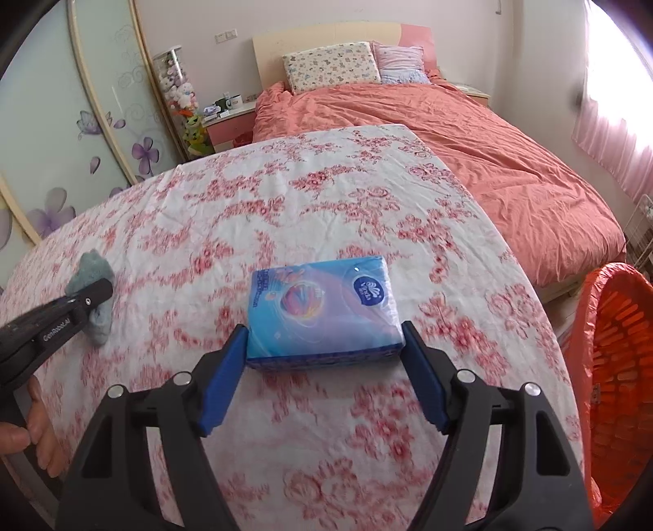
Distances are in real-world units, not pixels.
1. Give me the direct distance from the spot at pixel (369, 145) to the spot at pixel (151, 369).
The distance of the spot at pixel (369, 145) from the spot at pixel (151, 369) is about 28.9cm.
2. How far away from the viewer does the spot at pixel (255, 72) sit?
The camera depth at the spot at pixel (255, 72) is 149.0cm.
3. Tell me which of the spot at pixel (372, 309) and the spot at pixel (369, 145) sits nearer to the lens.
Of the spot at pixel (372, 309) and the spot at pixel (369, 145), the shallower in depth is the spot at pixel (372, 309).
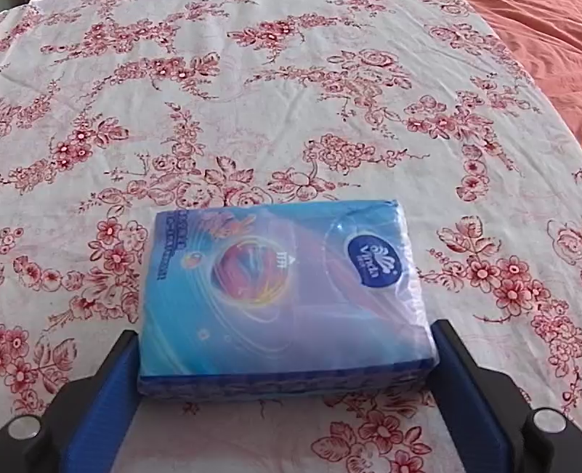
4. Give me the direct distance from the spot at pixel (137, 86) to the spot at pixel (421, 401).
The distance of the spot at pixel (137, 86) from the spot at pixel (421, 401) is about 18.2cm.
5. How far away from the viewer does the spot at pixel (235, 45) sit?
The camera depth at the spot at pixel (235, 45) is 21.7cm.
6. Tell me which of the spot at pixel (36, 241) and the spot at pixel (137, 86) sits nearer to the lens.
Of the spot at pixel (36, 241) and the spot at pixel (137, 86), the shallower in depth is the spot at pixel (36, 241).
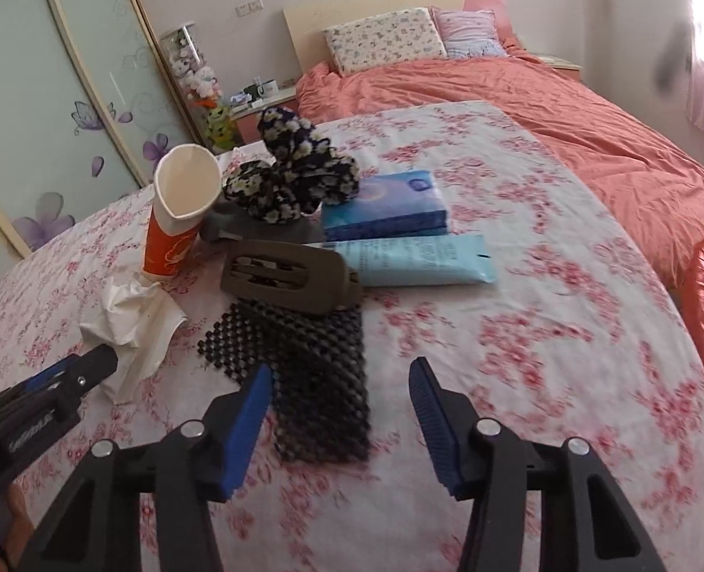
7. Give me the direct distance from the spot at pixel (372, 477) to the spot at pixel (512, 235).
The distance of the spot at pixel (372, 477) from the spot at pixel (512, 235) is about 15.1cm.
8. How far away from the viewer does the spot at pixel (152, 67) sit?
The camera depth at the spot at pixel (152, 67) is 141.4cm.
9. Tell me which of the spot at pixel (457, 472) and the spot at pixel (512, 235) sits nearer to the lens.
Of the spot at pixel (457, 472) and the spot at pixel (512, 235), the shallower in depth is the spot at pixel (457, 472).
